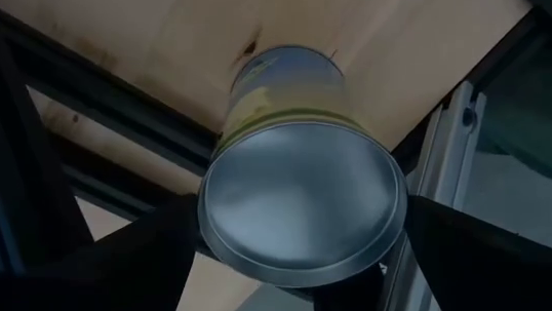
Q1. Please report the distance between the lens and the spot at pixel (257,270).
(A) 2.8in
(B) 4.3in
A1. (B) 4.3in

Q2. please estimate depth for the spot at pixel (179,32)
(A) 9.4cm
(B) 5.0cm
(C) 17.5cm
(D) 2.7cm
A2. (C) 17.5cm

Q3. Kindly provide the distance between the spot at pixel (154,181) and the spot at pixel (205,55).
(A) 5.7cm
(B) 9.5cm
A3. (B) 9.5cm

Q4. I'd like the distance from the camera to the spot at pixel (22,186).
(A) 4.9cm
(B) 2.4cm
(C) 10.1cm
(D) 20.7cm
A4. (C) 10.1cm

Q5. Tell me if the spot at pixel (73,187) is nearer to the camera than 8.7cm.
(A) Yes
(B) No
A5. (B) No

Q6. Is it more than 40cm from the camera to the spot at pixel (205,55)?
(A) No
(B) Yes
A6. (A) No

